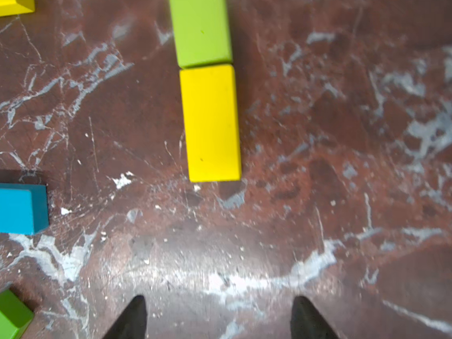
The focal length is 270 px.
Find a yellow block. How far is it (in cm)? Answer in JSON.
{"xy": [210, 124], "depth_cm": 15.3}
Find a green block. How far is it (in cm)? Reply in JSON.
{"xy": [197, 0], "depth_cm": 14.6}
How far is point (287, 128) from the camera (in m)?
0.161
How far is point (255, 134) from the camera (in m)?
0.165
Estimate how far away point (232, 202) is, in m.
0.172
